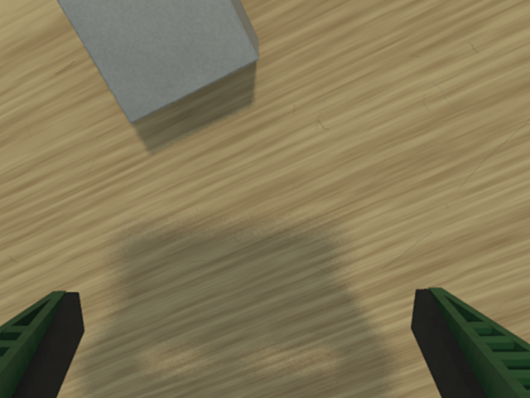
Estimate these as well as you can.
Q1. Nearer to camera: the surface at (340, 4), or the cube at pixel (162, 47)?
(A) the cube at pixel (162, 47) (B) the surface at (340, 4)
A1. (A)

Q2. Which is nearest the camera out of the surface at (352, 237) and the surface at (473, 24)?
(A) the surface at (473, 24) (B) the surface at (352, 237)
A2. (A)

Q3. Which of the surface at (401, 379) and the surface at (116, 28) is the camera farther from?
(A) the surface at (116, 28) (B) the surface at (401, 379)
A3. (B)

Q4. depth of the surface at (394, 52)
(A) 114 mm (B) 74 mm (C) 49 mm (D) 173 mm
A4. (D)

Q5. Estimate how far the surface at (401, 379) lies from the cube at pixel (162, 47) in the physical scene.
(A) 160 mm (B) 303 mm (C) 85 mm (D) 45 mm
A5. (A)

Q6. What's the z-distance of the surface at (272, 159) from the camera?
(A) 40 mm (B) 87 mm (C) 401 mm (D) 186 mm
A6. (D)

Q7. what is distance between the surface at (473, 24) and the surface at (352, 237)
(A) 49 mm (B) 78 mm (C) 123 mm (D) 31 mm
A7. (B)

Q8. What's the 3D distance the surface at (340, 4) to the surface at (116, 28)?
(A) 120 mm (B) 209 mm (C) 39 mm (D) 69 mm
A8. (D)

